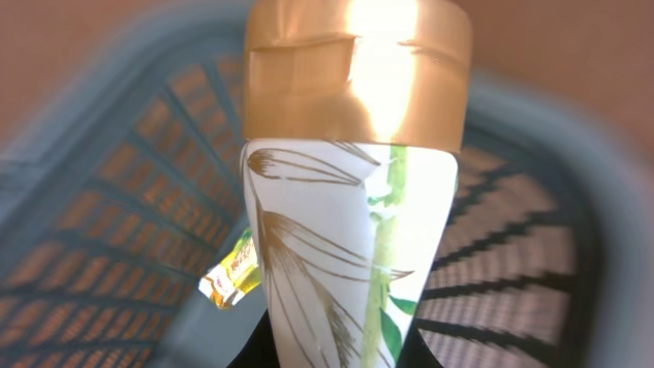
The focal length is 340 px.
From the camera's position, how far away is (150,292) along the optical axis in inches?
12.35

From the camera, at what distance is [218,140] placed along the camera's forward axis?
11.80 inches

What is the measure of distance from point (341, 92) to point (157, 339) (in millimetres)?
397

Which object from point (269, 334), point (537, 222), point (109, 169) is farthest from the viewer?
point (109, 169)

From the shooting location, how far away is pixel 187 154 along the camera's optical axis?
0.273 meters

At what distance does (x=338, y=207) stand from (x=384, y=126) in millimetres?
20

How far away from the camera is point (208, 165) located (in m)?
0.305

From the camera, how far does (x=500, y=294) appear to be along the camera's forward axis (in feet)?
0.654

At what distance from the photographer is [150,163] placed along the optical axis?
0.242 metres

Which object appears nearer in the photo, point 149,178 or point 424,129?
point 424,129

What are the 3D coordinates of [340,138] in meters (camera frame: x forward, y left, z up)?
(0.070, -0.003, 0.010)

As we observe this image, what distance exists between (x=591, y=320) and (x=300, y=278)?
5.84 inches

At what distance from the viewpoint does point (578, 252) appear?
0.161m

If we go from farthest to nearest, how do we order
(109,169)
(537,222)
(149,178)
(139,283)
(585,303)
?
(139,283) > (149,178) > (109,169) > (537,222) > (585,303)

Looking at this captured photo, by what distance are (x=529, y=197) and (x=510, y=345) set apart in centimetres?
8.2

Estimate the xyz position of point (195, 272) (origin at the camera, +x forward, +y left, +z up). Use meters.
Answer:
(0.372, 0.146, -0.098)

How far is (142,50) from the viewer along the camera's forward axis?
0.204m

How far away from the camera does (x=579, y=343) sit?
144 millimetres

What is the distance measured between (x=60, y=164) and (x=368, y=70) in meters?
0.199

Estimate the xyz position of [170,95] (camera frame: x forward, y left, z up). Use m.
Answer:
(0.230, 0.107, 0.061)

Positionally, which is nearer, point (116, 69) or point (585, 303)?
point (585, 303)

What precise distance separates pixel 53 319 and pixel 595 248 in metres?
0.330

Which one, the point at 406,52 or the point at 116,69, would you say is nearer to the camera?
the point at 406,52
